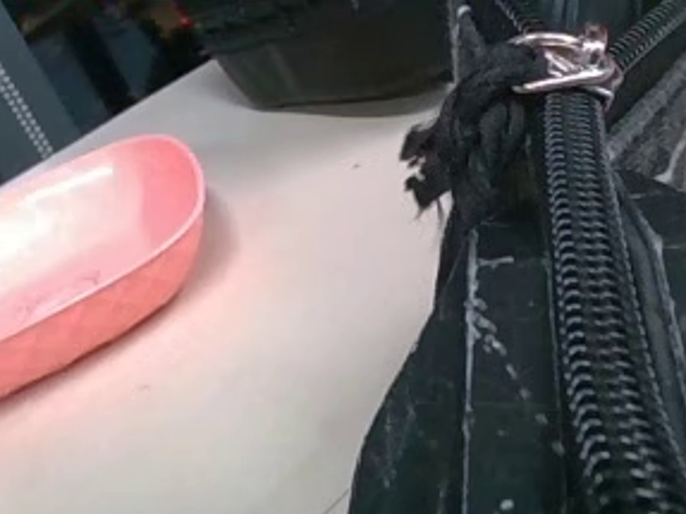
measured distance the metal slider at x=565, y=56 to the spot at pixel x=290, y=443: 0.193 m
the spot at pixel x=362, y=472 vs the metal slider at x=565, y=56 farther: the metal slider at x=565, y=56
camera-to-spot at pixel x=290, y=443 distance: 0.268 m
shallower of the spot at pixel x=668, y=297 and the spot at pixel x=541, y=96: the spot at pixel x=668, y=297
distant one of the spot at pixel x=326, y=132, the spot at pixel x=608, y=178: the spot at pixel x=326, y=132
